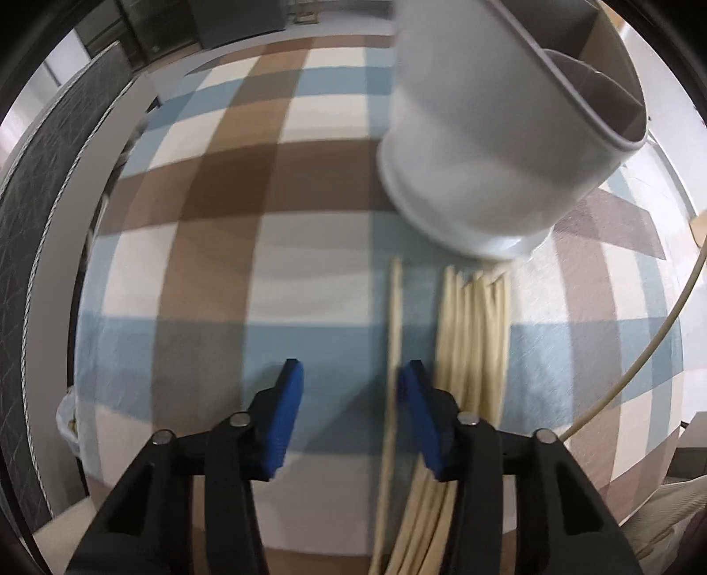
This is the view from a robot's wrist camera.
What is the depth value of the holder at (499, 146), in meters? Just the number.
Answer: 0.064
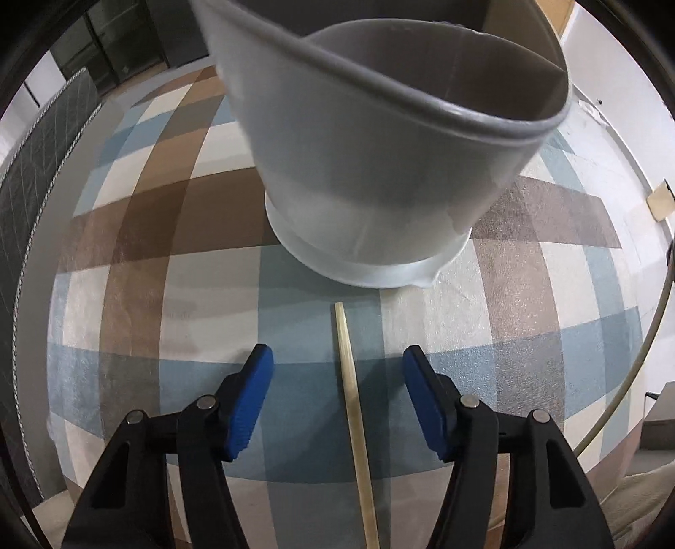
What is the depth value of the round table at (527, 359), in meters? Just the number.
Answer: 0.120
